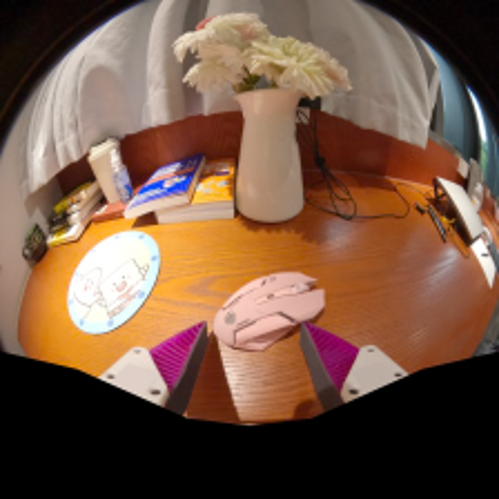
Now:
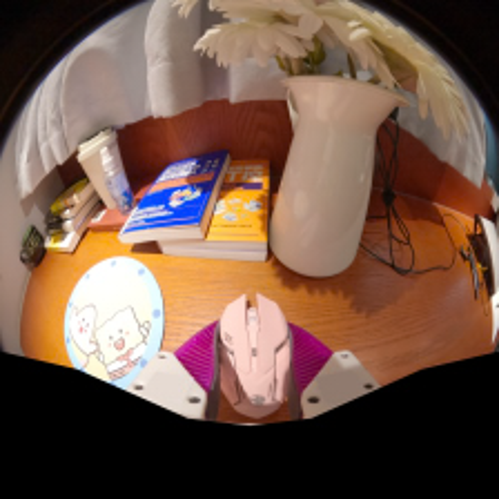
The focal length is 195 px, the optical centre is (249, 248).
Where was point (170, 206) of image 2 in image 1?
[164, 187]
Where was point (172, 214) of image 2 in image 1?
[166, 191]
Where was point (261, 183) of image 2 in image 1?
[229, 171]
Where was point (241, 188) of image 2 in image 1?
[215, 175]
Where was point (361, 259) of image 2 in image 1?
[309, 211]
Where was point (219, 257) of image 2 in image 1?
[200, 219]
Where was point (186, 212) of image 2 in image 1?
[176, 188]
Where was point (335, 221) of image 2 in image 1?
[274, 174]
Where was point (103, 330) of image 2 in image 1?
[107, 282]
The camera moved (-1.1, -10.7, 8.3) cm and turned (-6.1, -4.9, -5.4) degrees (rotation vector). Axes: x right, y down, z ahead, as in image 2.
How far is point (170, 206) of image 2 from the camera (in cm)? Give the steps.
In image 1: (164, 187)
Lens distortion: too large to triangulate
Estimated depth ≈ 25.1 cm
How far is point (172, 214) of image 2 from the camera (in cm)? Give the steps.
In image 1: (166, 191)
Lens distortion: too large to triangulate
Estimated depth ≈ 23.7 cm
